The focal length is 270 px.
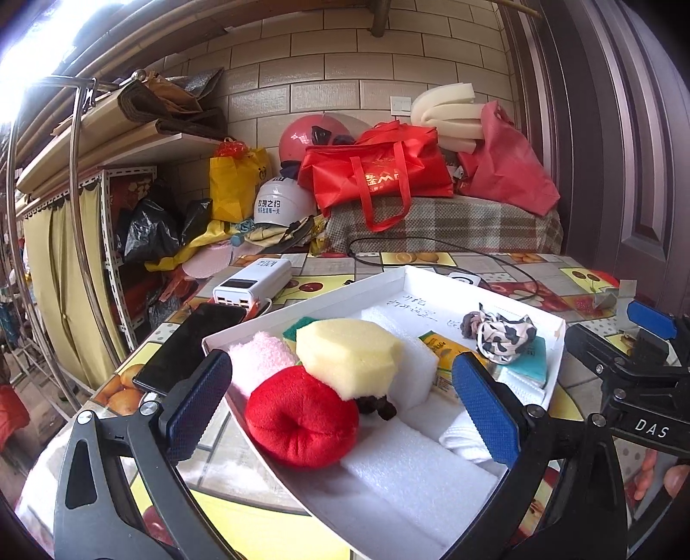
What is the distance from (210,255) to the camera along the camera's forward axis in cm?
76.6

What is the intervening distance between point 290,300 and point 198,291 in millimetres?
161

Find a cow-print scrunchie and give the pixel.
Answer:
[503,334]

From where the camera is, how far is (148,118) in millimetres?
450

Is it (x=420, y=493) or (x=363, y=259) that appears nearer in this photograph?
(x=420, y=493)

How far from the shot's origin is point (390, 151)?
621 mm

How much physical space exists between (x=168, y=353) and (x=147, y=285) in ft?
2.79

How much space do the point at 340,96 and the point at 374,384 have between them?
40.86 inches

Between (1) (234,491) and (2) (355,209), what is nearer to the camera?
(1) (234,491)

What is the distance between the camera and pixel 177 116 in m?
0.61

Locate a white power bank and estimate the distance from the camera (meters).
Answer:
[255,282], 0.358 meters

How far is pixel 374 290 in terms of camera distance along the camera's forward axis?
352 millimetres

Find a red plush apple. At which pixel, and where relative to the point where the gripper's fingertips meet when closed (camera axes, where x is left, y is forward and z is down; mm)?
(302, 416), offset (21, 2, 39)

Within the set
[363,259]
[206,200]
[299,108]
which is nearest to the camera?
[363,259]

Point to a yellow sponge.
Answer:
(349, 356)

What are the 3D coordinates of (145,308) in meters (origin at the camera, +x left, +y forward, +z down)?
(0.760, 0.828, 0.101)

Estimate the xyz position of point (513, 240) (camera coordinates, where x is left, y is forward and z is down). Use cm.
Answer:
(-48.2, 62.8, -11.7)

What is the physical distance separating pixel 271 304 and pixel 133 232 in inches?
27.72

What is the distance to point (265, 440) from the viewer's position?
0.13 meters

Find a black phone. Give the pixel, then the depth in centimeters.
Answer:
(194, 347), 24.3 centimeters

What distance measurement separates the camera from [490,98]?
2.558 feet

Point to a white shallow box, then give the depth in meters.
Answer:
(388, 280), 0.369 meters

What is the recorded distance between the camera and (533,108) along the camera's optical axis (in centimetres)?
61.1
